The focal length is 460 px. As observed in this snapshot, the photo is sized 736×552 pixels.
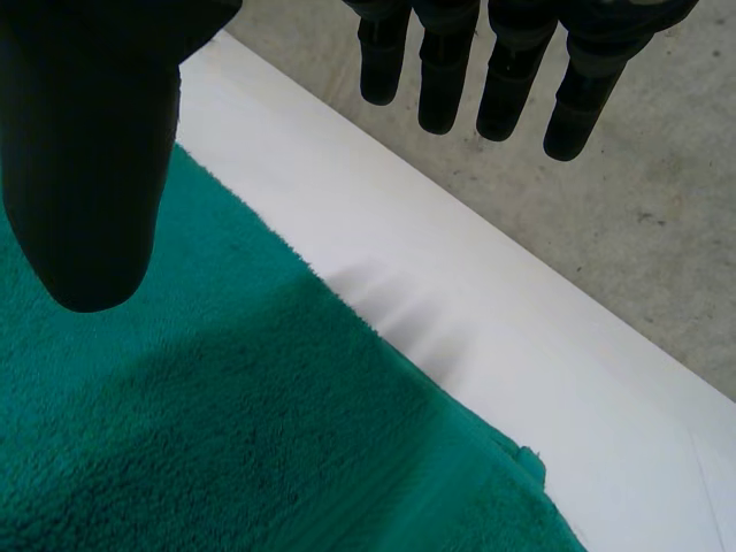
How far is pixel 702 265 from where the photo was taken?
1.628 feet

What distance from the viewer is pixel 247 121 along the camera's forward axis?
1.497 feet

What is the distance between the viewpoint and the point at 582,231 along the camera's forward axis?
21.15 inches

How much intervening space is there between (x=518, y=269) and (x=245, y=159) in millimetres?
304

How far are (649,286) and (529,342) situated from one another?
0.791 feet

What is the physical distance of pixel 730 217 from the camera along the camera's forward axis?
47.2 centimetres

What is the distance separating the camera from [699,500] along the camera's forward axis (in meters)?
0.332

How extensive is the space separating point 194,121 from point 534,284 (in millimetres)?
375

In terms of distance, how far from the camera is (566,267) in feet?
1.827

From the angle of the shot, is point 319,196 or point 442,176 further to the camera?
point 442,176

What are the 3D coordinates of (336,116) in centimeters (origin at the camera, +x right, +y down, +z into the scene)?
(-3.6, -20.6, 60.0)

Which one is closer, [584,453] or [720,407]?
[584,453]

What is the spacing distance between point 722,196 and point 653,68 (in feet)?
0.497

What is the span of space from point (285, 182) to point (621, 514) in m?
0.344

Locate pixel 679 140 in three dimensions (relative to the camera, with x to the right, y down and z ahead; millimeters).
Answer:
(330, -138, 470)

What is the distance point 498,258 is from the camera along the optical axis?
49.1 centimetres

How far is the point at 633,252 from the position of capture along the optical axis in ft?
1.709

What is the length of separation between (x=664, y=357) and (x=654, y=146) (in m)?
0.234

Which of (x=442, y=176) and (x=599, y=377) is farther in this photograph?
(x=442, y=176)

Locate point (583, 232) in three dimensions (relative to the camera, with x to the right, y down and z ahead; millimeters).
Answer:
(261, -47, 537)

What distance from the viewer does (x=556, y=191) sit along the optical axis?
0.537m
